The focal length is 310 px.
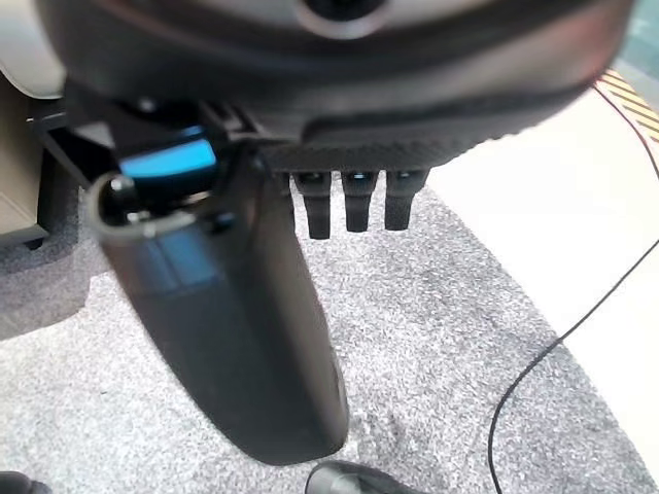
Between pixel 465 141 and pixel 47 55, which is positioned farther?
pixel 47 55

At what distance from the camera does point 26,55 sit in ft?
1.104

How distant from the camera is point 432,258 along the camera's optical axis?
0.503 m

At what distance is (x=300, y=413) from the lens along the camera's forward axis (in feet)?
0.270

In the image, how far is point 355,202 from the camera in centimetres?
13.5

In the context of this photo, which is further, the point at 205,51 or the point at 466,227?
the point at 466,227

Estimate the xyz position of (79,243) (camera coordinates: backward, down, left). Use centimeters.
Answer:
(-49.9, -2.3, 40.2)

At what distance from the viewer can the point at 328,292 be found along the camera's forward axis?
46.8 centimetres

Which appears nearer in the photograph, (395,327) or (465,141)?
(465,141)

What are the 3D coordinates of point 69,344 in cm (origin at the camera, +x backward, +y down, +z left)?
(-41.2, 11.6, 34.7)

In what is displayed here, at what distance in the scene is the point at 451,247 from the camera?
51.6 cm

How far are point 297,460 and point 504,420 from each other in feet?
1.312

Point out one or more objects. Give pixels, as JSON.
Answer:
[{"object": "grey carpet", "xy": [432, 341]}]

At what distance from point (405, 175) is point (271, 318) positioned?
7.6 cm

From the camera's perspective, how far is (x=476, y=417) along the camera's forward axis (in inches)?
15.22

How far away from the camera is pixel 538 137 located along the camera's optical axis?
67.7 cm

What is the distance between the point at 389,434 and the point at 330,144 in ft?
1.310

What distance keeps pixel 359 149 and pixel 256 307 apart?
0.043m
